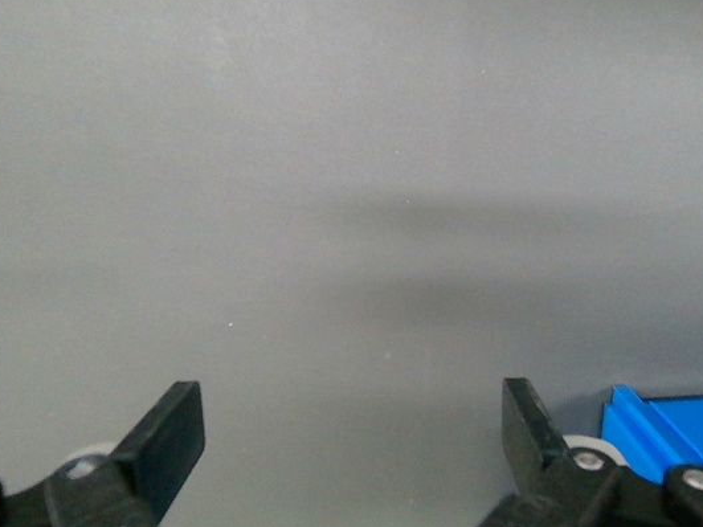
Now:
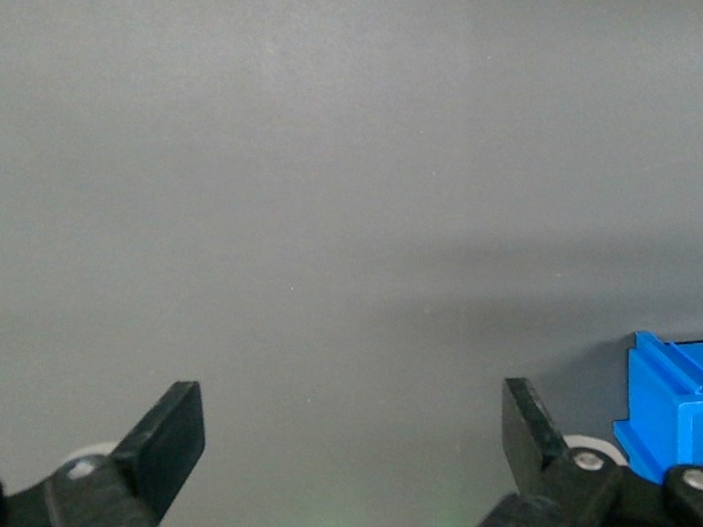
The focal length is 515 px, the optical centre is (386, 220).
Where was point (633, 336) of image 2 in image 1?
[610, 391]
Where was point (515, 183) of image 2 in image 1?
[500, 218]
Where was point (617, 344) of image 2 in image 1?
[593, 398]
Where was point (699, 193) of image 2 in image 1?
[696, 242]
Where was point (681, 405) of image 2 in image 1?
hidden
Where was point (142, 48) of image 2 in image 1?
[49, 18]
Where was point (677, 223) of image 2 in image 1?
[669, 272]
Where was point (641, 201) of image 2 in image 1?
[634, 247]
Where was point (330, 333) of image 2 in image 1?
[274, 376]
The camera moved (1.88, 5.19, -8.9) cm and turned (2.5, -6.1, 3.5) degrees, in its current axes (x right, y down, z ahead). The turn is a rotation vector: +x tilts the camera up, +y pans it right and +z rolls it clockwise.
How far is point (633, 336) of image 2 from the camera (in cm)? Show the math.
In image 1: (610, 391)
Lens distortion: small
Corrected for the turn = (610, 391) rotated by (-2.5, 6.1, -3.5) degrees = (695, 410)
Parallax in y = 410 − 336 = 74 px
Pixels from centre = 410 − 220 = 190 px
Depth = (focal length × move down − pixels from centre × move ahead) / parallax = (515 × 5.19 − 190 × (-8.9)) / 74 = (2672.85 − (-1691)) / 74 = 4363.85 / 74 = 59.0 cm
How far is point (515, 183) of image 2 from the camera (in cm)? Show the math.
In image 1: (500, 218)
Lens distortion: small
Corrected for the turn = (500, 218) rotated by (-2.5, 6.1, -3.5) degrees = (560, 232)
Parallax in y = 232 − 183 = 49 px
Pixels from centre = 232 − 220 = 12 px
Depth = (focal length × move down − pixels from centre × move ahead) / parallax = (515 × 5.19 − 12 × (-8.9)) / 49 = (2672.85 − (-106.8)) / 49 = 2779.65 / 49 = 56.7 cm
